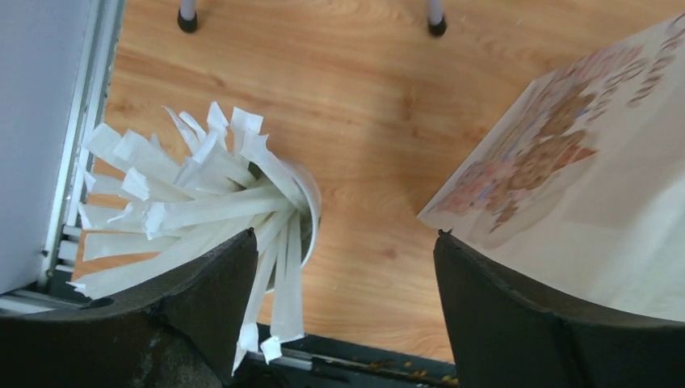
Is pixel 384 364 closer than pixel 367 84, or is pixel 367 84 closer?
pixel 367 84

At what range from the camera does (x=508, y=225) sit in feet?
0.768

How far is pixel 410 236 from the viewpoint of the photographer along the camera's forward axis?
0.409 metres

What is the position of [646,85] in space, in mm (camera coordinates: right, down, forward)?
(183, -69, 212)

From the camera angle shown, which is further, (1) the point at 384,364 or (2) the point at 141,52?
(1) the point at 384,364

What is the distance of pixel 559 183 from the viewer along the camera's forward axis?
21.9 cm

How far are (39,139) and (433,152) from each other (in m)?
0.446

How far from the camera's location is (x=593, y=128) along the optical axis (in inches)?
9.03

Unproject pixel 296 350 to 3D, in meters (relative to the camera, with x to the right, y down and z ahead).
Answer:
(-0.065, 0.188, 0.427)

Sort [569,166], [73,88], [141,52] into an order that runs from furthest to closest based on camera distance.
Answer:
[73,88], [141,52], [569,166]

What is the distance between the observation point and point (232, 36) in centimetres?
37.9

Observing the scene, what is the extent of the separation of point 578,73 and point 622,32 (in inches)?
6.68

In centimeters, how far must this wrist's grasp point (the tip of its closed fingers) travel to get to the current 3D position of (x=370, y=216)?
25.6

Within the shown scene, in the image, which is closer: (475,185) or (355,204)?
(475,185)

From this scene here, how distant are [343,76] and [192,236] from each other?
257mm

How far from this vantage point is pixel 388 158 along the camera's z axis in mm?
400

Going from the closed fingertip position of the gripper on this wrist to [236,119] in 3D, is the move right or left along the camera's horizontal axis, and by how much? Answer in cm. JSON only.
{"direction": "left", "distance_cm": 5.3}

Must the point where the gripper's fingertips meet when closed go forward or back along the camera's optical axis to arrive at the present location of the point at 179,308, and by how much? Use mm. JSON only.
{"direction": "back", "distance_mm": 71}

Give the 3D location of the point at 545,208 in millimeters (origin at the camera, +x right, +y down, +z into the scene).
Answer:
(120, 7, 211)

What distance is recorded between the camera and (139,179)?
176 mm

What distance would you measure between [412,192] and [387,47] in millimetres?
166

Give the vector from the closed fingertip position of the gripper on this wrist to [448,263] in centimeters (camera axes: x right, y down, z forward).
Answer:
(3.8, 0.7, -2.2)

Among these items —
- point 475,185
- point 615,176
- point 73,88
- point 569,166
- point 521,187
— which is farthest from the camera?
point 73,88

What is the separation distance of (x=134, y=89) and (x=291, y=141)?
0.179 m

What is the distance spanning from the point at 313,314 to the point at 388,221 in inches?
5.49

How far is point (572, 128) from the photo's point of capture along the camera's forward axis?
0.255 m

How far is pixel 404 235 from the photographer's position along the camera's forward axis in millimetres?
409
